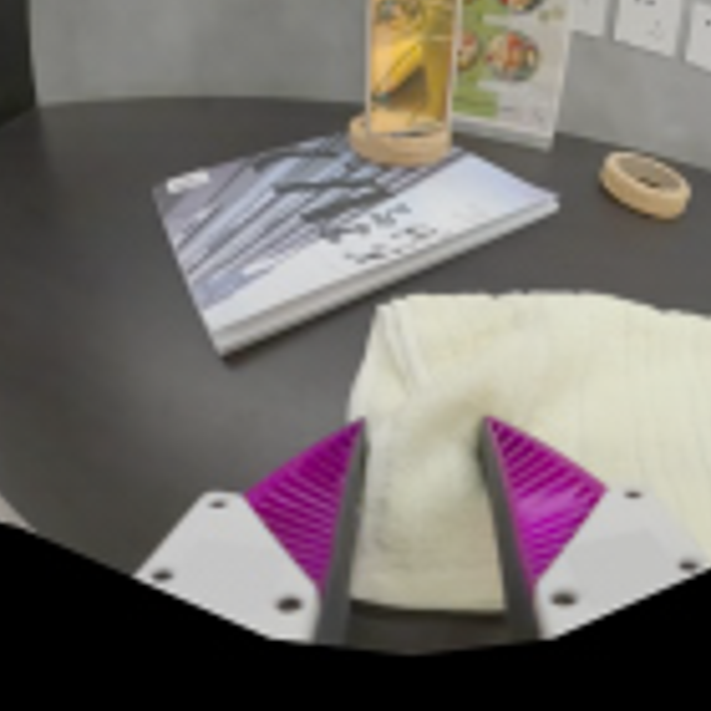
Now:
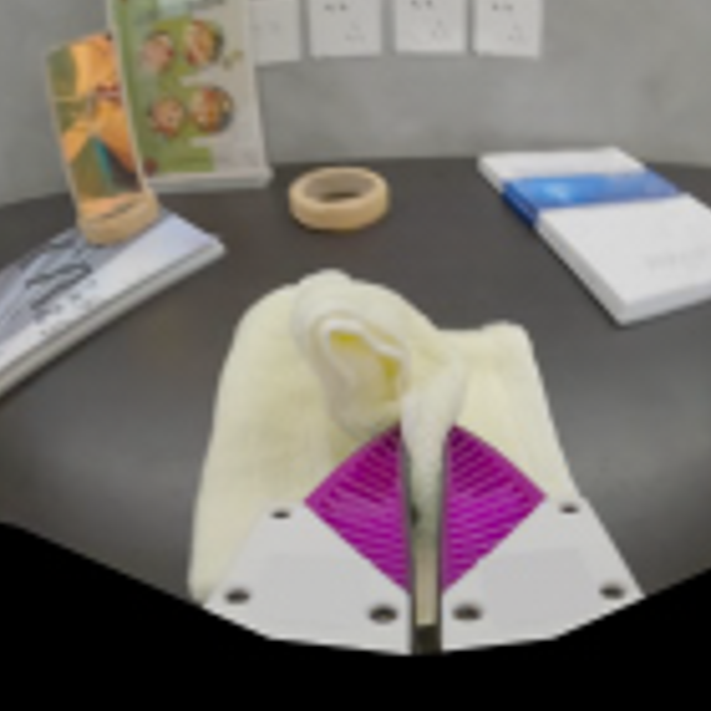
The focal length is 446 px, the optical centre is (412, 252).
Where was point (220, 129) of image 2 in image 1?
[518, 79]
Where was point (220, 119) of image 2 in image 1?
[520, 69]
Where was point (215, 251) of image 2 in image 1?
[551, 207]
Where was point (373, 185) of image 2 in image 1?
[675, 181]
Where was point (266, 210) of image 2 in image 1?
[568, 176]
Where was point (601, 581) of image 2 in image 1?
on the gripper
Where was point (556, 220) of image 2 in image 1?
out of view
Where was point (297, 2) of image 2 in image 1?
out of view
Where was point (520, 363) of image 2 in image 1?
out of view
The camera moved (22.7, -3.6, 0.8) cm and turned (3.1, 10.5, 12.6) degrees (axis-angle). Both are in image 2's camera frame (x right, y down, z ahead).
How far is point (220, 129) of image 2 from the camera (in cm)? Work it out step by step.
Match in image 1: (518, 79)
Lens distortion: too large to triangulate
Depth by eye ≈ 50.6 cm
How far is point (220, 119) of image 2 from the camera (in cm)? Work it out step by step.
Match in image 1: (520, 69)
Lens distortion: too large to triangulate
Depth by eye ≈ 49.9 cm
